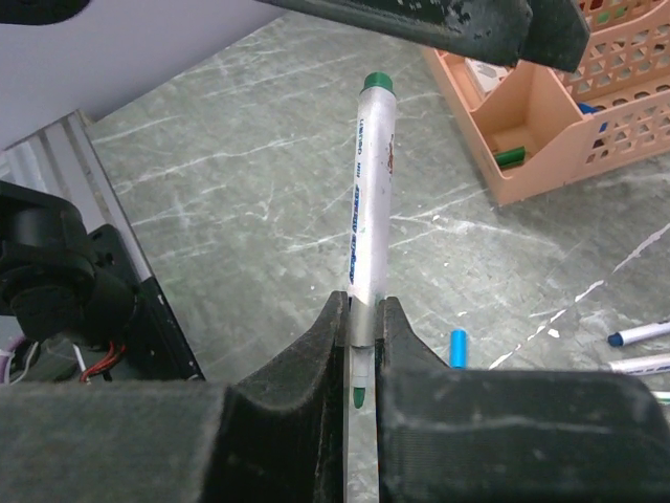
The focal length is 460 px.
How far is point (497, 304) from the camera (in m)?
0.38
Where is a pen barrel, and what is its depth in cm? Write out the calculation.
Pixel: (375, 123)
Edges: (353, 209), (390, 211)
Span in the image = sqrt((390 - 353)^2 + (211 - 209)^2) = 37 px
Actual span ≈ 1.2 cm
Depth = focal length * actual span / span in the image = 460 * 1.2 / 37 = 14.9 cm
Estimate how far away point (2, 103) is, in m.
0.50
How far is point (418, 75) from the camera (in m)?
0.51
